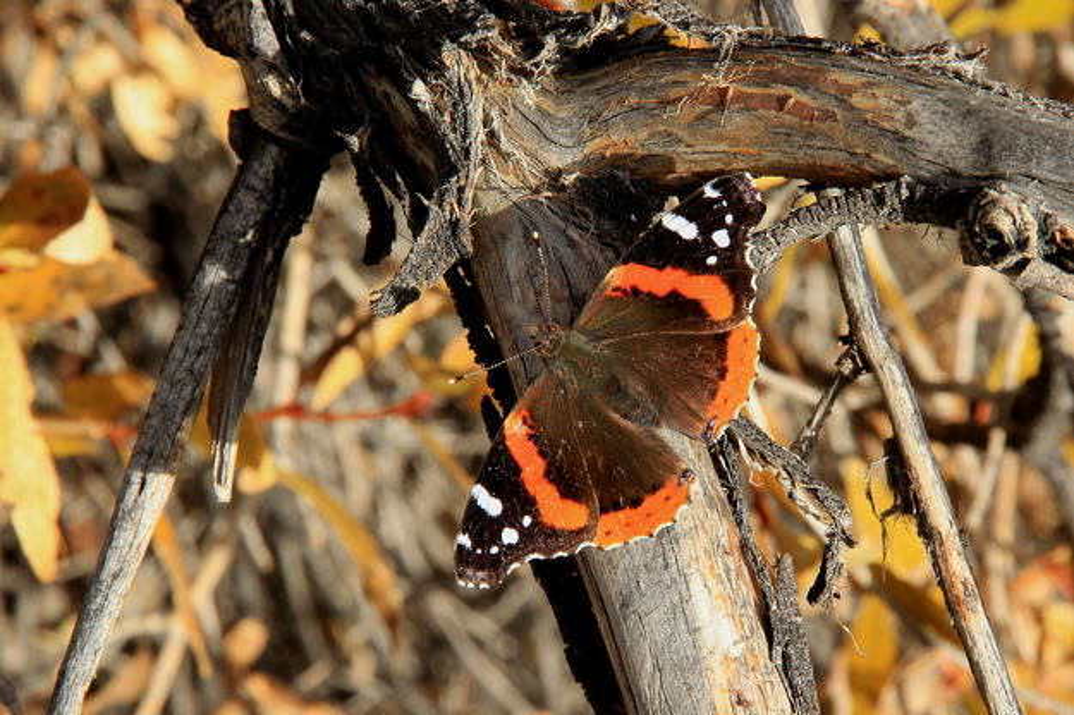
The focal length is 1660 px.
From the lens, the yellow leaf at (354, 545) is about 10 inches away.
